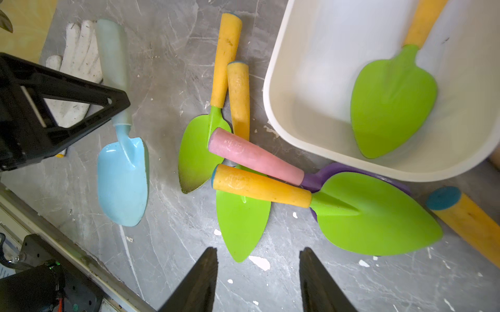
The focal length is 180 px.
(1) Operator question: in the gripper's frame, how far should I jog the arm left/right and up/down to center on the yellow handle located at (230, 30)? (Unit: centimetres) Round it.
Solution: left by 3 centimetres, up by 12 centimetres
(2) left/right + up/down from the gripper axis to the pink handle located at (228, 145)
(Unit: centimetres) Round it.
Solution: left by 3 centimetres, up by 2 centimetres
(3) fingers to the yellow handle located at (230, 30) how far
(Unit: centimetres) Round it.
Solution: 22 centimetres
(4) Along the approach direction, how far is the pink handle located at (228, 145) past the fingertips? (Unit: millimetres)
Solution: 94 millimetres
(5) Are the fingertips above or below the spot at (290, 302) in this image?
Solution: above
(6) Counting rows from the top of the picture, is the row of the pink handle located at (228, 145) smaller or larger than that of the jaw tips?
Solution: smaller
